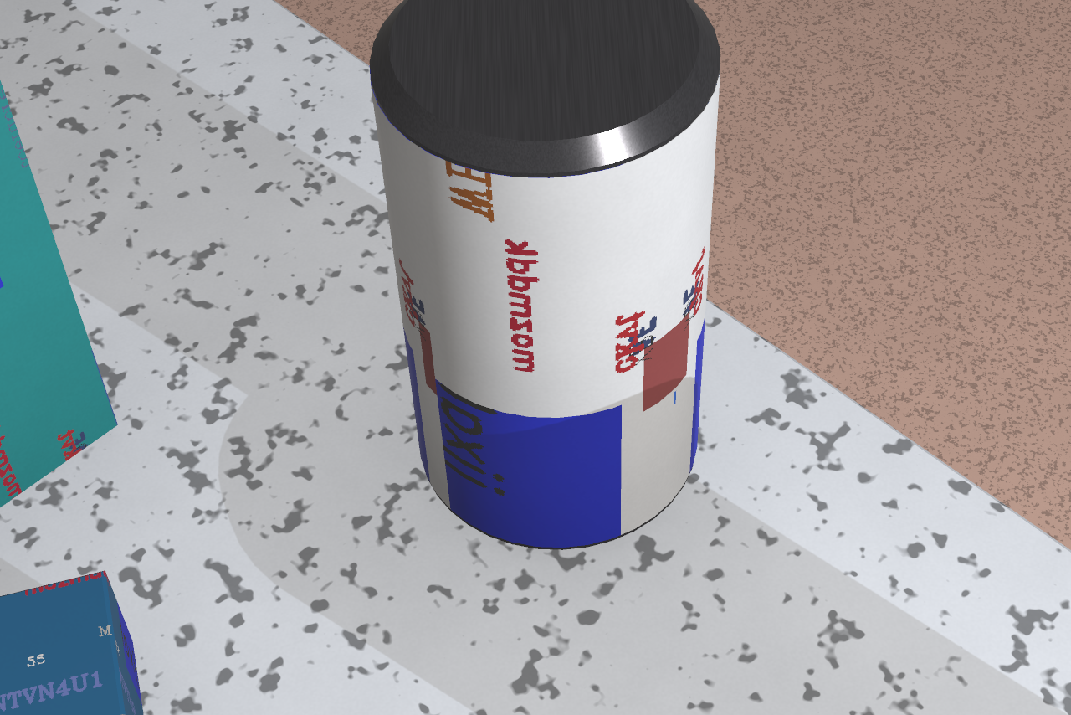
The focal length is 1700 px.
What's the depth of the can at (550, 252) in this frame (centimeters)? Number only. -> 31.3
The can at (550, 252) and the surface at (525, 353): distance (centimeters)? Number only. -> 2.9
camera to the surface at (718, 230) distance pls
I need it in centimeters. Number only. -> 131.6
Please tell me the depth of the surface at (57, 400) as seen from the camera. I need it in centimeters. Number only. -> 39.6
How far is the surface at (57, 400) to the surface at (368, 645) (centimeters)? Number only. -> 9.4
If I'm looking through this camera, how far away is the surface at (368, 645) (centimeters)? Number only. -> 37.4
Of the two, the surface at (525, 353) and the surface at (721, 95), which one is farther back? -> surface at (721, 95)
How far apart, point to point, are the surface at (718, 230) and the surface at (639, 695) (centimeters)? Number only. -> 97.5
